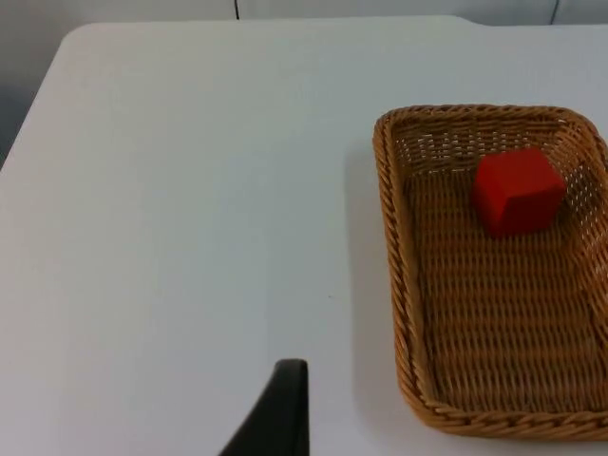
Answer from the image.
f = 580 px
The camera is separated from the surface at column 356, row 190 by 543 millimetres.
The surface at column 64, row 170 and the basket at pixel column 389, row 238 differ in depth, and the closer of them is the basket at pixel column 389, row 238.
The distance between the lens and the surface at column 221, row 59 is 681 millimetres.
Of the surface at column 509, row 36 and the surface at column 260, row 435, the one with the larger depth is the surface at column 509, row 36.
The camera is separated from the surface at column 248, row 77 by 657 millimetres.
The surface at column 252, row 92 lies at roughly 641 millimetres from the camera.
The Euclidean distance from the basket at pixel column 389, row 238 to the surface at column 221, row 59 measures 364 millimetres.
